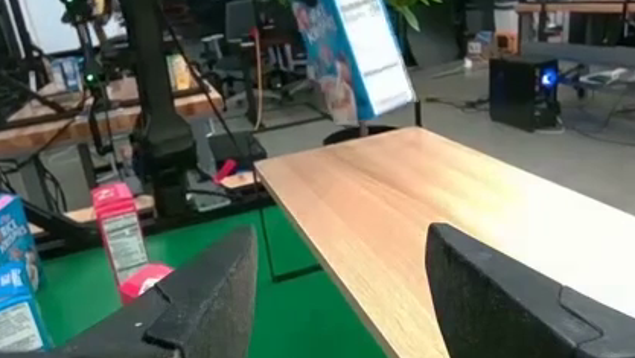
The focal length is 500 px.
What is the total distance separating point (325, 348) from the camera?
0.433 meters

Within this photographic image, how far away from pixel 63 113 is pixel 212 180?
0.886 m

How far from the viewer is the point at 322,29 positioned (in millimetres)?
390

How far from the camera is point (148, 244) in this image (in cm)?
65.6

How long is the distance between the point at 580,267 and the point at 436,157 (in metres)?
0.191

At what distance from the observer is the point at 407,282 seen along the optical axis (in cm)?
27.6

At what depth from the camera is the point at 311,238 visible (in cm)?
33.7

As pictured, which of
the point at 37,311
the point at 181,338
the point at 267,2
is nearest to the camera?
the point at 181,338

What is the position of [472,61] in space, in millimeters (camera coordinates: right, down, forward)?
(1125, -853, 3599)

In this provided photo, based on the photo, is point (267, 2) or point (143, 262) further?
point (267, 2)

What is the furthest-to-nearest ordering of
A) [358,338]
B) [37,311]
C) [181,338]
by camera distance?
[358,338] → [37,311] → [181,338]

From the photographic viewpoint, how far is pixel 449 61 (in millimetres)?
3657

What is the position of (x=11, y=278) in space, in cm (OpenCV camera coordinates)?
(-23.6, 7.6, 37.7)

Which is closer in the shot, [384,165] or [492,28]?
[384,165]

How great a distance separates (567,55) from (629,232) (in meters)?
2.701

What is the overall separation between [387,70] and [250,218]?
37.5cm

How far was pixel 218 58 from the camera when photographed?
3.076m

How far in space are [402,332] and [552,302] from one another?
0.173 meters

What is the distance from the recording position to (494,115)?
3.076 metres

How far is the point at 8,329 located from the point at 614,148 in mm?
2765

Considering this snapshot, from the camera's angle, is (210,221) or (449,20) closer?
(210,221)

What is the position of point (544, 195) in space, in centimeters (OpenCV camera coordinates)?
(16.1, 1.2, 35.5)

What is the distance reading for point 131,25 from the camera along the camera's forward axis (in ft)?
1.996
